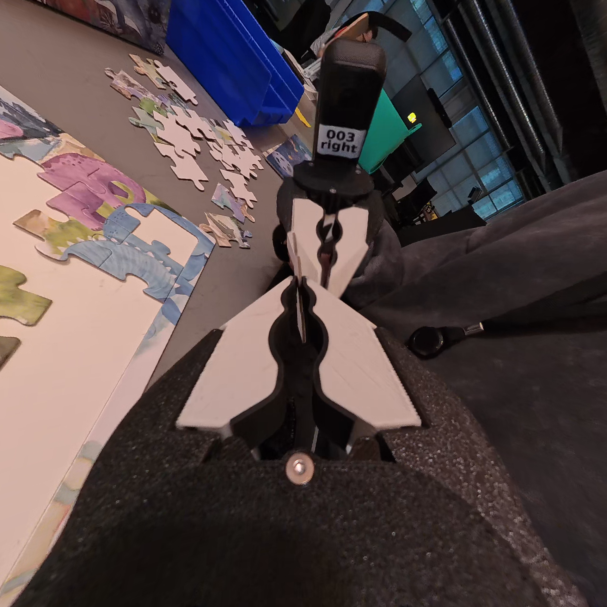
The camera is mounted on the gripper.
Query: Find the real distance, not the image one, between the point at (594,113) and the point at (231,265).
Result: About 599.7 centimeters.
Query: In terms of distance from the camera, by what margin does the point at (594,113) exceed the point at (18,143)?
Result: About 343.6 centimeters.
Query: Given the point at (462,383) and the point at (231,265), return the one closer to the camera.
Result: The point at (462,383).
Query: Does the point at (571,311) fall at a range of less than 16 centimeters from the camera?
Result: No.
